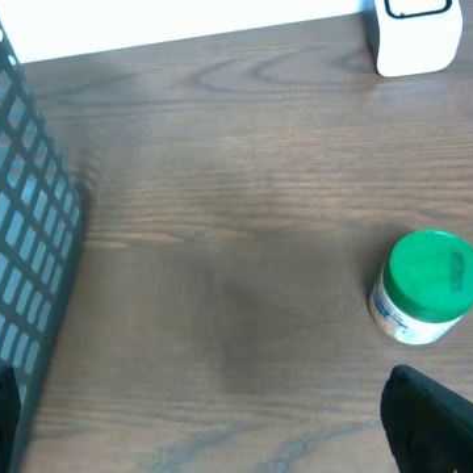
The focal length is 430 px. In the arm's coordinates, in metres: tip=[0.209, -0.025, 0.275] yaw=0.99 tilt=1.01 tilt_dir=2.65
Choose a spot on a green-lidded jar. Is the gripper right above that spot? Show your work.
Green-lidded jar: pixel (428, 288)
Where the gripper would land: (247, 466)
Gap right in the picture: about 0.136 m
Gap up in the picture: about 0.104 m
Picture right, in the arm's axes = (cos(yaw), sin(yaw)) = (cos(0.99), sin(0.99)) = (0.549, 0.836)
Picture up, in the arm's axes = (-sin(yaw), cos(yaw)) = (-0.836, 0.549)
Move = gap right * picture right + gap up * picture up = 0.136 * (0.549, 0.836) + 0.104 * (-0.836, 0.549) = (-0.012, 0.171) m
Target = tip + move = (0.209, -0.025) + (-0.012, 0.171) = (0.197, 0.146) m
Length of the move = sqrt((-0.012)^2 + 0.171^2) = 0.171 m
Lined up (within 0.02 m)? 0.171 >= 0.02, so no
